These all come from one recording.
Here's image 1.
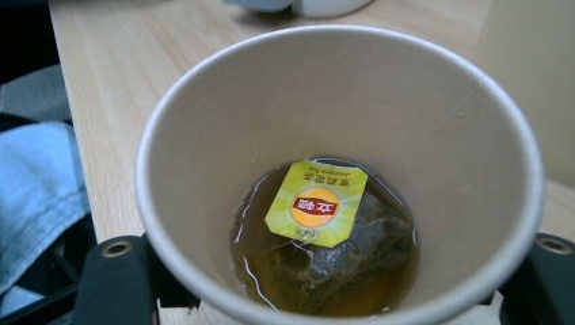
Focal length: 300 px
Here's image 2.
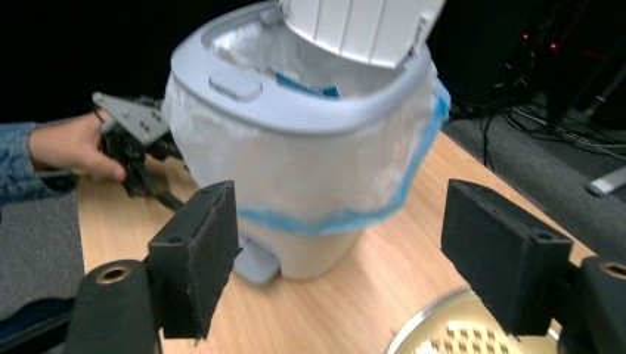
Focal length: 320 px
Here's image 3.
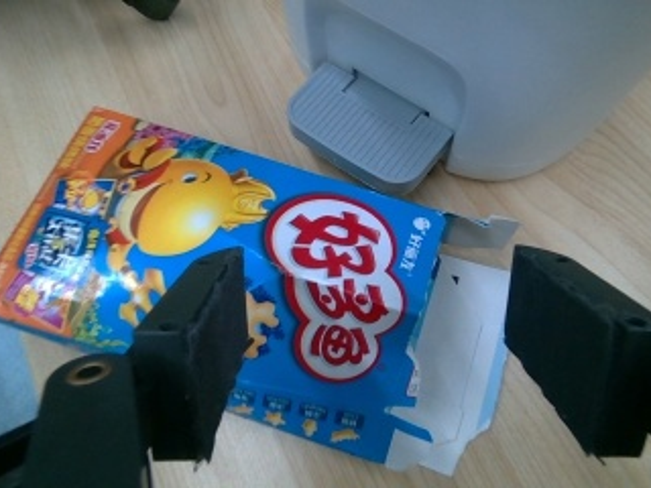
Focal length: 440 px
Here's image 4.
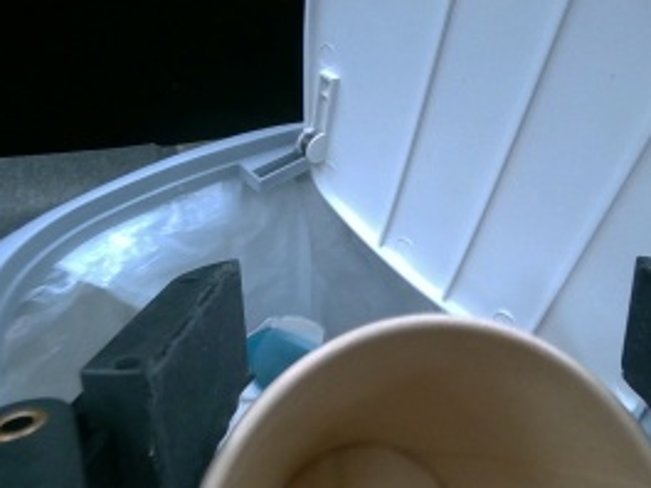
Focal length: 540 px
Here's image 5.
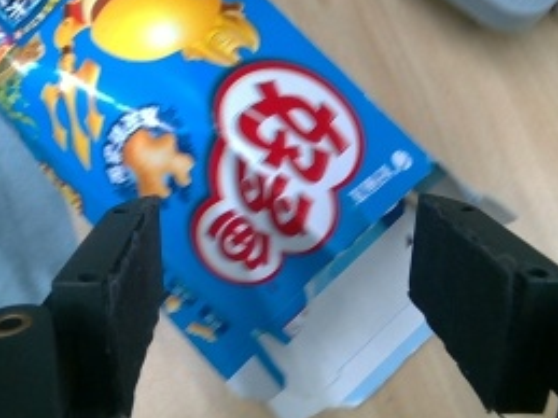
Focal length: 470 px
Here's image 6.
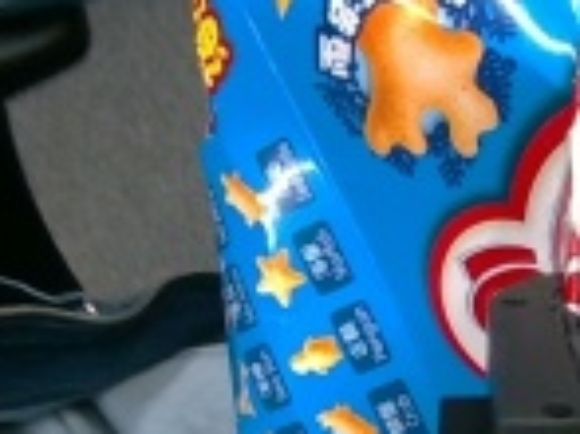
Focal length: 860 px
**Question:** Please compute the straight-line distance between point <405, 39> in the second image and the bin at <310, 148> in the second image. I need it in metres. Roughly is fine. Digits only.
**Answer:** 0.15

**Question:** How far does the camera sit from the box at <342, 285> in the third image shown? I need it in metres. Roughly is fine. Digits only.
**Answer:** 0.14

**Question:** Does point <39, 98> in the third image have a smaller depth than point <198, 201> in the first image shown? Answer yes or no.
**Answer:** no

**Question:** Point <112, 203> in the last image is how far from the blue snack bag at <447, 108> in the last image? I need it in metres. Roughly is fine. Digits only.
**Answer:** 1.17

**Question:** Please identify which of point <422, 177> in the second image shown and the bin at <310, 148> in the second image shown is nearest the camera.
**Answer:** bin at <310, 148> in the second image shown

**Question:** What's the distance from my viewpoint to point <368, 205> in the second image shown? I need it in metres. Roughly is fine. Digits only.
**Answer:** 0.27

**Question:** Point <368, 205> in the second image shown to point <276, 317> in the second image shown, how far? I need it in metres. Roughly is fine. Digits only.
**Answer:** 0.18

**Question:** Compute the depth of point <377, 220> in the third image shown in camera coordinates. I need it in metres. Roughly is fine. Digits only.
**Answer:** 0.15

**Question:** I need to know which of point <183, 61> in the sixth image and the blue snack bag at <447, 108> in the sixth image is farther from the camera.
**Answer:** point <183, 61> in the sixth image

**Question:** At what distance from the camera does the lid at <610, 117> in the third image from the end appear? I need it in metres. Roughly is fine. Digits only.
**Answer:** 0.13

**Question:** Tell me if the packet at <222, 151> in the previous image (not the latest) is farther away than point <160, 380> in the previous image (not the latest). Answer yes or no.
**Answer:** no

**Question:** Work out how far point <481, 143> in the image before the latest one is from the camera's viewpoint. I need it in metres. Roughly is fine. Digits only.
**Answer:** 0.18

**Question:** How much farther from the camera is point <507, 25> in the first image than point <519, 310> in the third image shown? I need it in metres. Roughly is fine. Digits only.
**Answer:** 0.04

